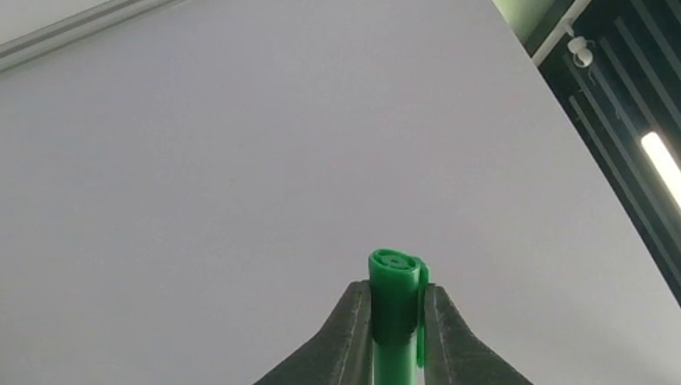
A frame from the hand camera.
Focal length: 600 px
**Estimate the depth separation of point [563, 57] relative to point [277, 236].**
229 centimeters

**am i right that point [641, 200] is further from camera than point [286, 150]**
yes

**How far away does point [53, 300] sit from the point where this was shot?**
87 centimeters

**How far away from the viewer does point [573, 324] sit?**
87 centimeters

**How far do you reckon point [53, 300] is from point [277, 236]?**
32 centimeters

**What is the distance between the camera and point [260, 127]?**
94 centimeters

